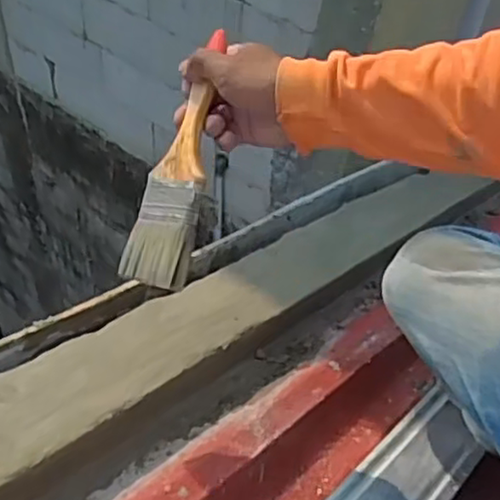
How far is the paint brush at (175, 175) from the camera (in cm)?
52.6
